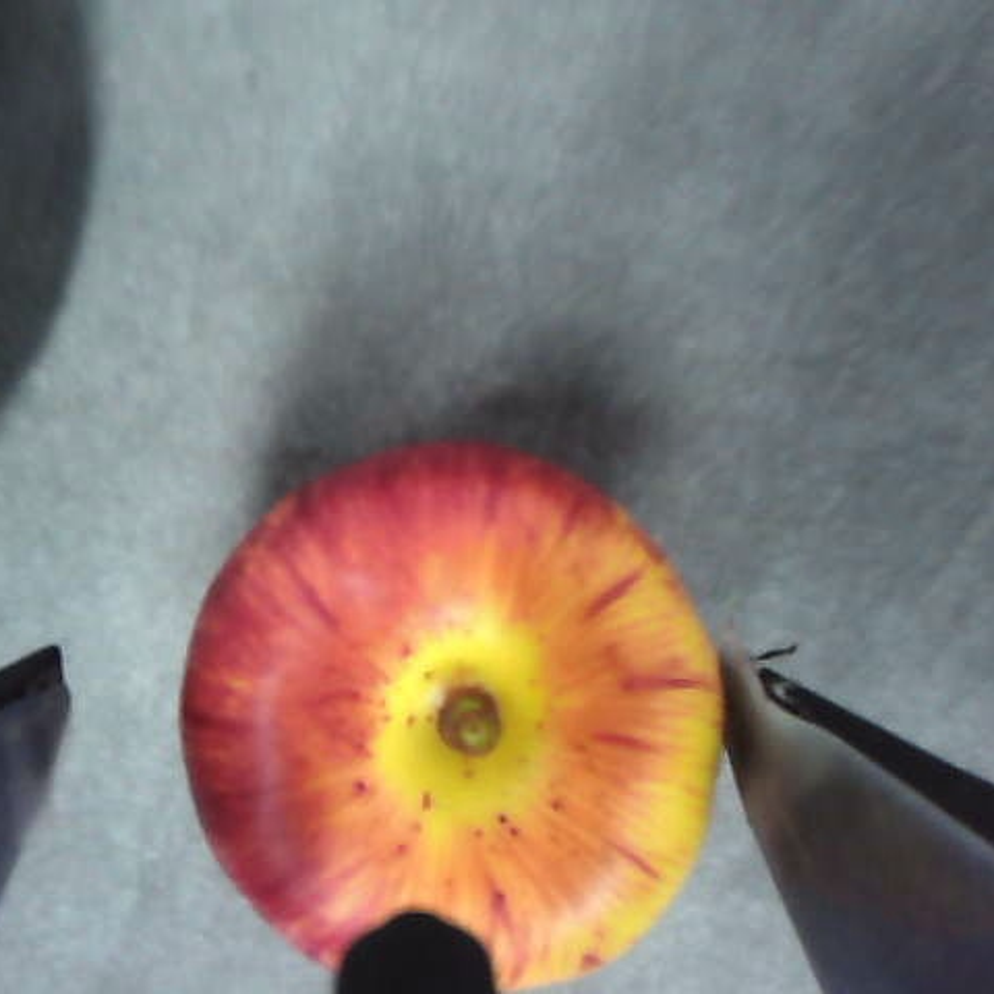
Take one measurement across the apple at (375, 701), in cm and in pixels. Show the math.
Real span: about 6.4 cm
Edges: (186, 679), (719, 742)
Span in the image = sqrt((719 - 186)^2 + (742 - 679)^2) = 537 px
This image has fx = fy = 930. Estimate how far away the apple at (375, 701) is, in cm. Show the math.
Depth = focal length * real span / span in the image = 930 * 6.4 / 537 = 11.1 cm
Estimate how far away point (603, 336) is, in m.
0.167
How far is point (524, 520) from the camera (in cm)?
10.9
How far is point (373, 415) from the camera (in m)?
0.170
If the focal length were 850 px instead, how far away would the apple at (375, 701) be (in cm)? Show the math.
Depth = focal length * real span / span in the image = 850 * 6.4 / 537 = 10.1 cm
